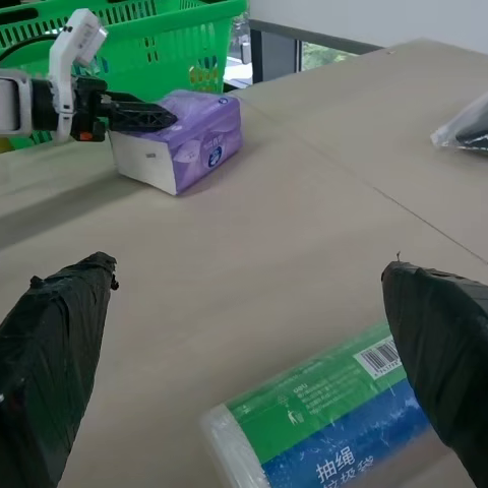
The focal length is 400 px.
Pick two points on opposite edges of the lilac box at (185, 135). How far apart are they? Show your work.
Real size ~ 14.8 cm
Edge pixels: (126, 175), (238, 101)
Size in the image = sqrt((238 - 126)**2 + (175 - 101)**2) = 134 px
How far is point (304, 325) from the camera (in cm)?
27.0
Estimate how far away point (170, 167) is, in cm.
39.8
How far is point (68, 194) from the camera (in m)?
0.456
